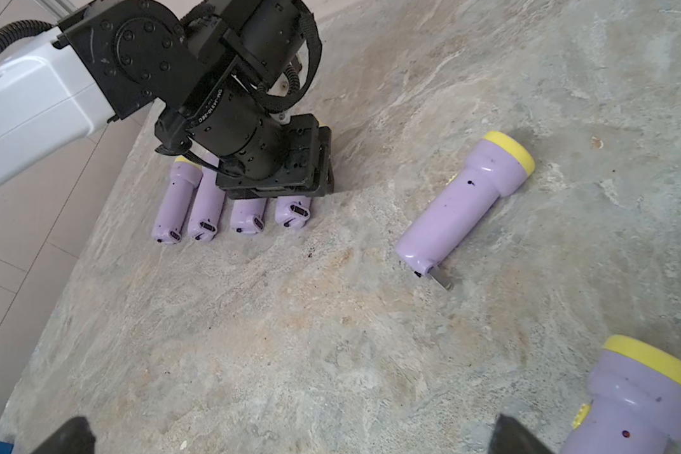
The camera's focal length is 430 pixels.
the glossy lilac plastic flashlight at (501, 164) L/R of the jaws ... right
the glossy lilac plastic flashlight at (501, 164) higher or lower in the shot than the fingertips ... higher
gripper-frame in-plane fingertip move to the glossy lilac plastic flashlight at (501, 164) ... 165 millimeters right and 42 millimeters down
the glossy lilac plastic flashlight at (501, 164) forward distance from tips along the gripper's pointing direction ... 242 millimeters
